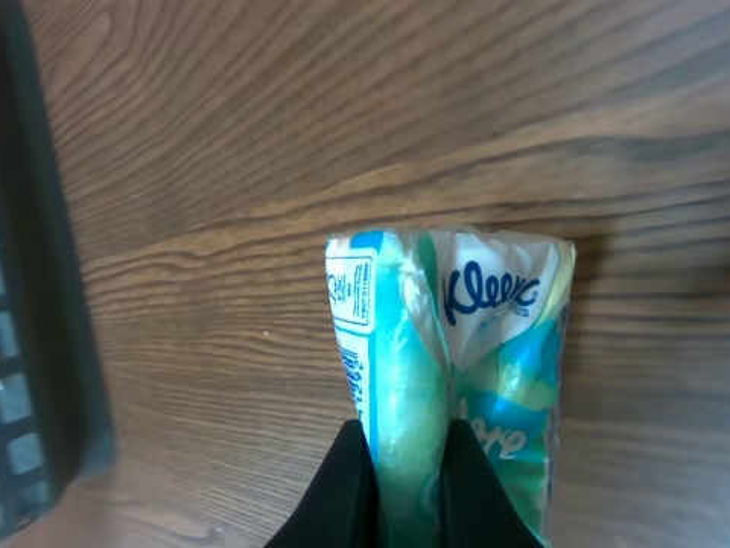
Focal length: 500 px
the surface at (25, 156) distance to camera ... 32 centimeters
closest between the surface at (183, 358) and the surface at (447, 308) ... the surface at (447, 308)
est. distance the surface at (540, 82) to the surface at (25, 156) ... 32 centimeters
